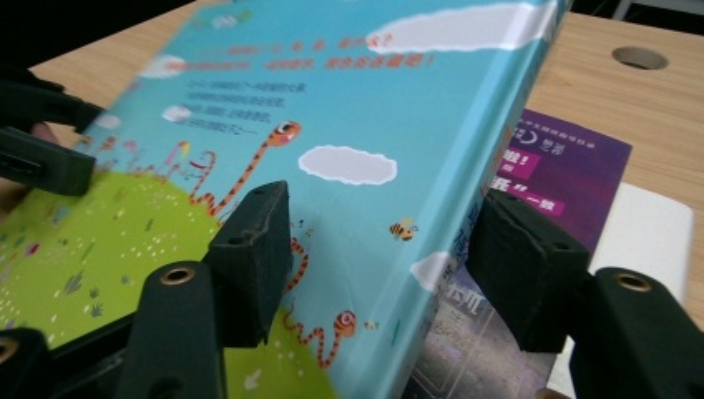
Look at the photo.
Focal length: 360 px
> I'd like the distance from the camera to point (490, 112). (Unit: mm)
90 millimeters
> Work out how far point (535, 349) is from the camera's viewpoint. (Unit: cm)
7.5 centimeters
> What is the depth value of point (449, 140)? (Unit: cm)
9.0 centimeters
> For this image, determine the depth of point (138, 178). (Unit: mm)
176 millimeters
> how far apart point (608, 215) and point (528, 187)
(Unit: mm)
41 millimeters
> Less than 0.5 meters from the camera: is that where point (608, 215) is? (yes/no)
yes
